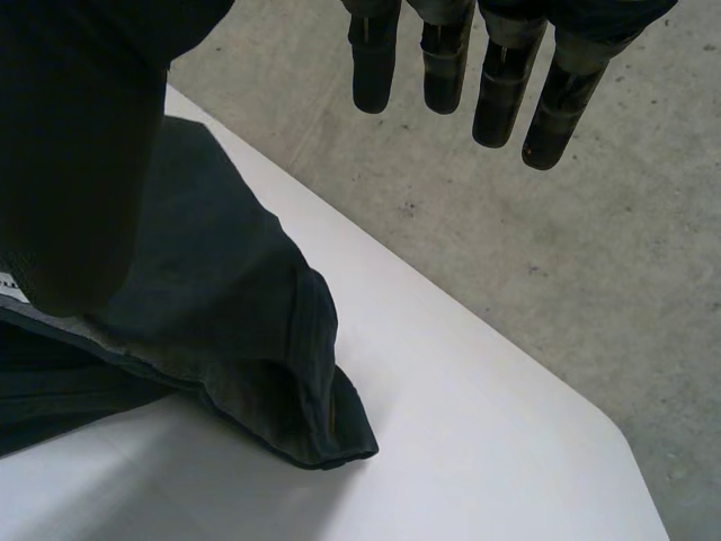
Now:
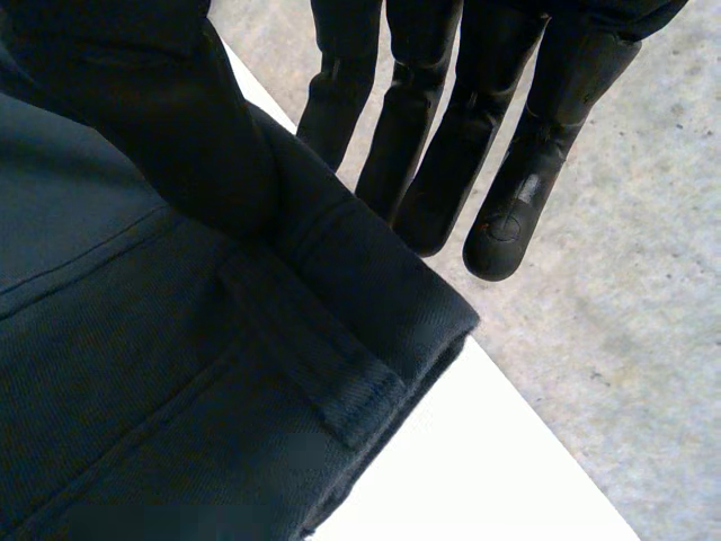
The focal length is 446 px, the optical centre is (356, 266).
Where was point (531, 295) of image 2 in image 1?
[457, 210]
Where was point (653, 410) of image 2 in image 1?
[589, 287]
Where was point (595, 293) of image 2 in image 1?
[514, 191]
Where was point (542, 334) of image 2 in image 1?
[476, 244]
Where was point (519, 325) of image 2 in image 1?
[453, 242]
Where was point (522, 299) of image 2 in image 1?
[449, 216]
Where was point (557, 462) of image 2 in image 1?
[516, 360]
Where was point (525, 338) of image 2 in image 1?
[461, 253]
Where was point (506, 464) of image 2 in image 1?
[470, 365]
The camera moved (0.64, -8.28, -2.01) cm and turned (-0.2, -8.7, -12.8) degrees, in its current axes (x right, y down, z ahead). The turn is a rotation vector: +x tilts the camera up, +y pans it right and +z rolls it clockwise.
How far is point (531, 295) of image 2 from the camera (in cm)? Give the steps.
Match in image 1: (457, 210)
Lens distortion: small
Without the rotation = (457, 210) rotated by (0.2, 8.7, 12.8) degrees = (542, 238)
Disparity in y = 238 - 295 = -57 px
Pixels from centre = 238 - 266 = -28 px
Depth = (focal length * move down - pixels from centre * move ahead) / disparity = (446 * (-8.28) - (-28) * (-2.01)) / (-57) = (-3692.88 - 56.28) / (-57) = -3749.16 / (-57) = 65.8 cm
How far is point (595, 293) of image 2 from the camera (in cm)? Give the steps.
Match in image 1: (514, 191)
Lens distortion: small
Without the rotation = (514, 191) rotated by (0.2, 8.7, 12.8) degrees = (609, 231)
Disparity in y = 231 - 293 = -62 px
Pixels from centre = 231 - 266 = -35 px
Depth = (focal length * move down - pixels from centre * move ahead) / disparity = (446 * (-8.28) - (-35) * (-2.01)) / (-62) = (-3692.88 - 70.35) / (-62) = -3763.23 / (-62) = 60.7 cm
